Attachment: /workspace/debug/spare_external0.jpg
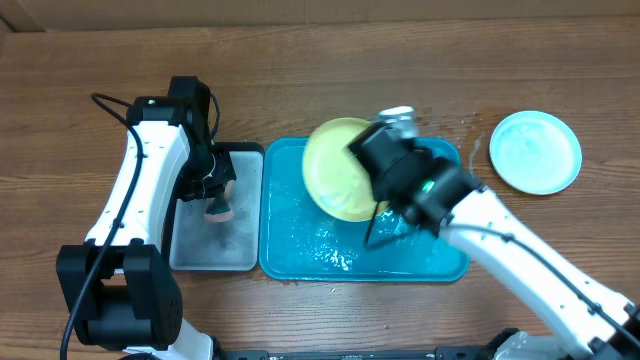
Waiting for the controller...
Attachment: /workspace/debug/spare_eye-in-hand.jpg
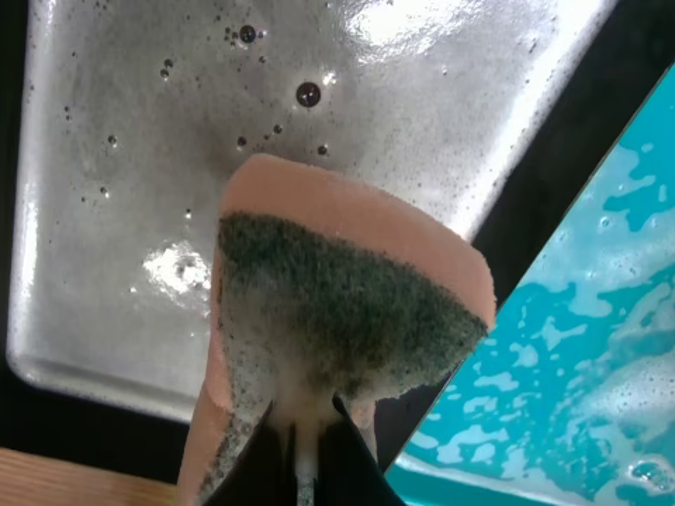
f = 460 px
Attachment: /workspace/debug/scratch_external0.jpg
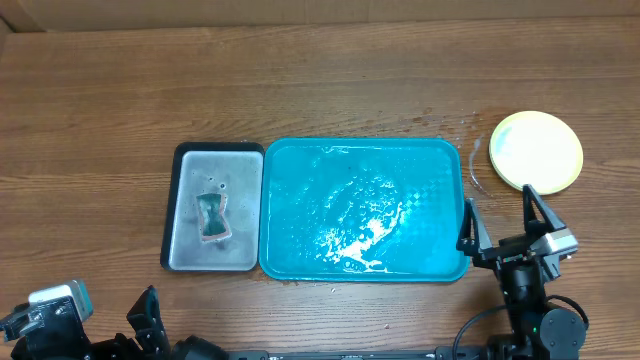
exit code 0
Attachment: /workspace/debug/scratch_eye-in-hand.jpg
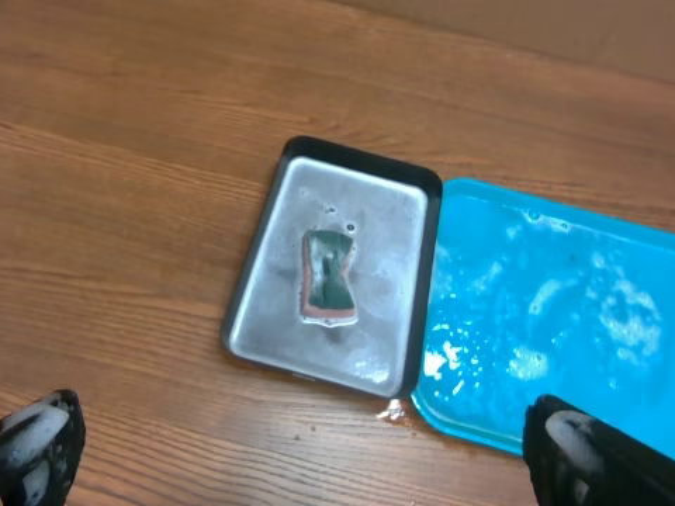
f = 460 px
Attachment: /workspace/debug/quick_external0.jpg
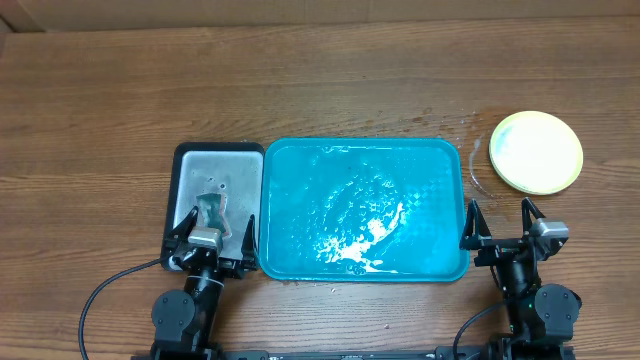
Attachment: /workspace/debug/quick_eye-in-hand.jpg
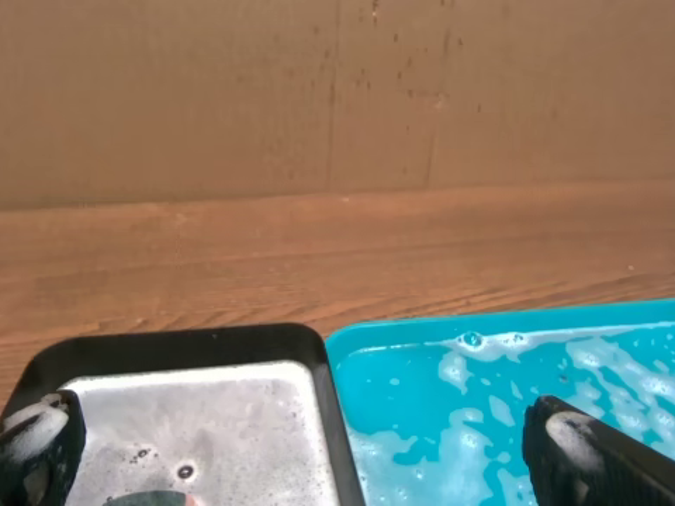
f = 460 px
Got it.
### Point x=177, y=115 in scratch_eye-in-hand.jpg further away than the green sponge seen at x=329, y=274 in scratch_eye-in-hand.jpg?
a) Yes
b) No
a)

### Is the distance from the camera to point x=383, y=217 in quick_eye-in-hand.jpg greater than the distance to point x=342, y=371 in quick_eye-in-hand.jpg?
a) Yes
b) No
a)

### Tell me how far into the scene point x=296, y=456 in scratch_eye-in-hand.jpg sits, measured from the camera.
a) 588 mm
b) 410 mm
b)

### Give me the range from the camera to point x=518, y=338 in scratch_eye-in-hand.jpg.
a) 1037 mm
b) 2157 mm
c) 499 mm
c)

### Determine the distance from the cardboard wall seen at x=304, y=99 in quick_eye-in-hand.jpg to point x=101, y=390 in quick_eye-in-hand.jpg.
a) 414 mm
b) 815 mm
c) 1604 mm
a)

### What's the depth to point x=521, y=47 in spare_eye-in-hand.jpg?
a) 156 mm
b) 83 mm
a)

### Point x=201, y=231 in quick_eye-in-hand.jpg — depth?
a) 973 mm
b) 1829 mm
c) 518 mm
c)

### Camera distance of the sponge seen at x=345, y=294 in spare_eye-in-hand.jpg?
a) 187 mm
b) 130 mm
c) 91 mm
c)

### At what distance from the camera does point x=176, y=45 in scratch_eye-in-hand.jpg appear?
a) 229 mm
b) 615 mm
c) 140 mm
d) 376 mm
b)

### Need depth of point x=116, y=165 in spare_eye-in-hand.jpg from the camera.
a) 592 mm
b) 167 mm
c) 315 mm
b)

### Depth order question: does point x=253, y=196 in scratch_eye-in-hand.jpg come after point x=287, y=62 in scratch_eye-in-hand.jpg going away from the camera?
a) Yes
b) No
b)

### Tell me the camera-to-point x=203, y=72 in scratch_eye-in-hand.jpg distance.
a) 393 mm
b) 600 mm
b)

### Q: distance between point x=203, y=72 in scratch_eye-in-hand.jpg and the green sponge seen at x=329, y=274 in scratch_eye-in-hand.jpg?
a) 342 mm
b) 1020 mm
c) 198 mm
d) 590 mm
a)

